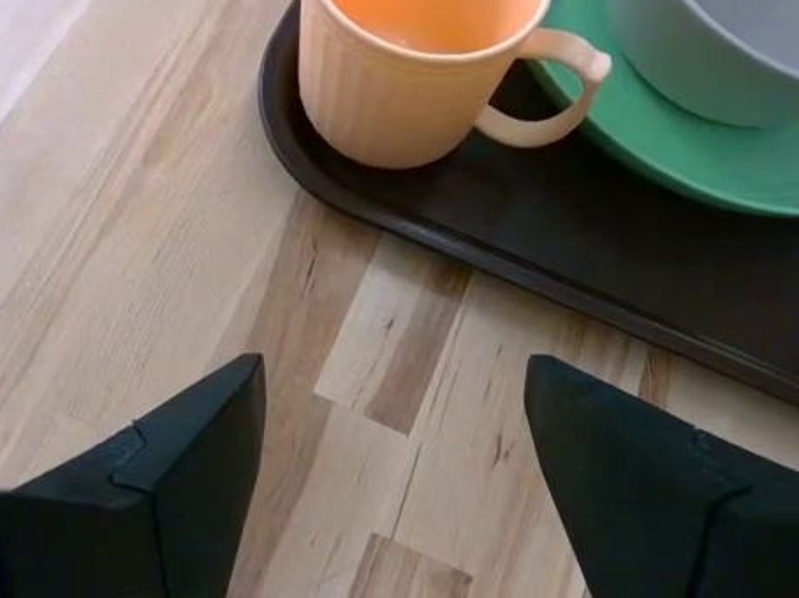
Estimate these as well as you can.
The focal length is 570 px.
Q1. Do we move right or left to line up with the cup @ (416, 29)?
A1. Right

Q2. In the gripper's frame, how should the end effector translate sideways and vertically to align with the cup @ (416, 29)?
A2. Right: 18 mm / up: 78 mm

